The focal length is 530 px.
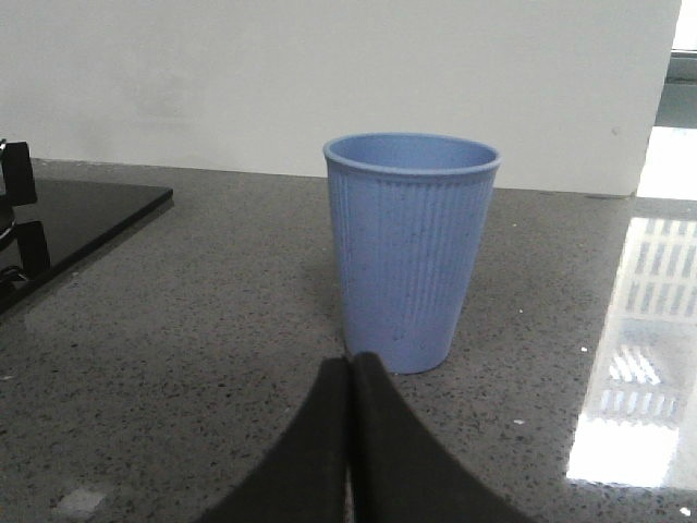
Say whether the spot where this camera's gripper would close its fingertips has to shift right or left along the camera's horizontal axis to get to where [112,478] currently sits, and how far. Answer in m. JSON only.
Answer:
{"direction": "left", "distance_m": 0.090}

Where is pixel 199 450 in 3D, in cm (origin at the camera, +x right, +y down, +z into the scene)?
(-6.1, 8.0, 21.4)

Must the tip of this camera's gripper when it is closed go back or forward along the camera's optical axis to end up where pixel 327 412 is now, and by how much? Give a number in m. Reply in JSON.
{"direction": "back", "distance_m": 0.029}

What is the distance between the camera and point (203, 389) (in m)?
0.249

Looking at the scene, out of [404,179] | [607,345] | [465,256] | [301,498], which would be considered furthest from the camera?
[607,345]

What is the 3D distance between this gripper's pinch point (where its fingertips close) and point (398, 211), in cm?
11.6

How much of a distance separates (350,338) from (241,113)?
38.0 cm

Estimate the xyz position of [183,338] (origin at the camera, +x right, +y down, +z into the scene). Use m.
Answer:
(-0.091, 0.047, 0.287)

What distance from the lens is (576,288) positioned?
0.363 meters

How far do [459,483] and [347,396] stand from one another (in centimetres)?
3.0

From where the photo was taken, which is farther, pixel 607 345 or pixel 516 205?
pixel 516 205

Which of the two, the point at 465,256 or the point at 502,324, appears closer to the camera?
the point at 465,256

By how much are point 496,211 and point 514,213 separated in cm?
1.7

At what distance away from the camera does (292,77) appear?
0.558m

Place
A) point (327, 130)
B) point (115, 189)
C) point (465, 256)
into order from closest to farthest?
point (465, 256) → point (115, 189) → point (327, 130)

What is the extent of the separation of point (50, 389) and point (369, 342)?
148 mm

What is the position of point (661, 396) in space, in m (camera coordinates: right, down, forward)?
(0.149, 0.070, 0.259)

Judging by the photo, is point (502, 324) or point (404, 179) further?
point (502, 324)

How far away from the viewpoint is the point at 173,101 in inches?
22.95

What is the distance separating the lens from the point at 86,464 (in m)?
0.206

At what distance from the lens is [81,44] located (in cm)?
57.5

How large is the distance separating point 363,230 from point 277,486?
168mm

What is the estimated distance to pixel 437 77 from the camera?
0.537m

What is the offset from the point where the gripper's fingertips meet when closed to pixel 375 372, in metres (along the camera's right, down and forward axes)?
(0.004, -0.008, -0.014)

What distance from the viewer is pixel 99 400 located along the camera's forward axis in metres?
0.240

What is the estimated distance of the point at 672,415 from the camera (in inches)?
9.69

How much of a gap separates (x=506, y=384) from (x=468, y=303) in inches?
3.21
